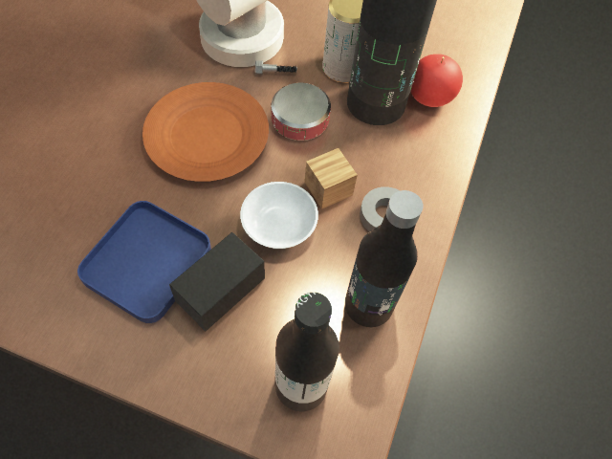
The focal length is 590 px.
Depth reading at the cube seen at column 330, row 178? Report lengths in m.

0.76 m.

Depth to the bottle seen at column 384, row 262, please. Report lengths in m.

0.58 m.

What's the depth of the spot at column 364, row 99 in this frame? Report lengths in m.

0.83 m.

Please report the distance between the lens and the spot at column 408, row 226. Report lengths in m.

0.53 m.

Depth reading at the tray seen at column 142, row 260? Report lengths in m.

0.74 m.

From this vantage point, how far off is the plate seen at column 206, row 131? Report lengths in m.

0.84 m.

